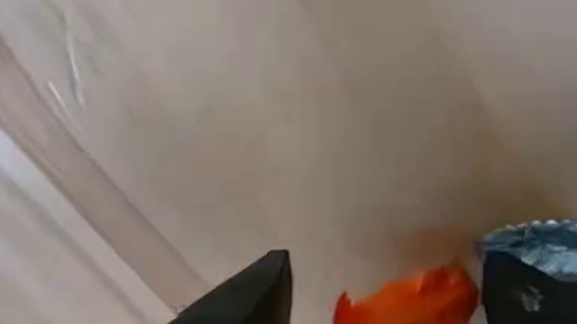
Q1. Pixel 363,105 nearer to the lens than pixel 105,275?
A1. Yes.

Q2. What is the depth value of pixel 209,59?
A2. About 10.7 cm.

Q3. How far is pixel 105,275 away from pixel 38,43?
A3. About 5.3 cm.

Q4. I need the actual distance from pixel 258,216 to pixel 209,59, not the on-screen one.
A4. About 3.5 cm.

Q5. At what distance from the camera does pixel 96,194 appear?
A5. About 12.0 cm.

